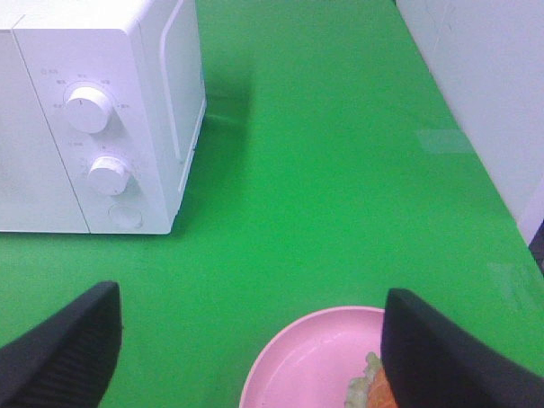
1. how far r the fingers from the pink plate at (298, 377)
29.8 centimetres
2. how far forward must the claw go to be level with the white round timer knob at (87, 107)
28.5 centimetres
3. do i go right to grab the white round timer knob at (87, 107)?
no
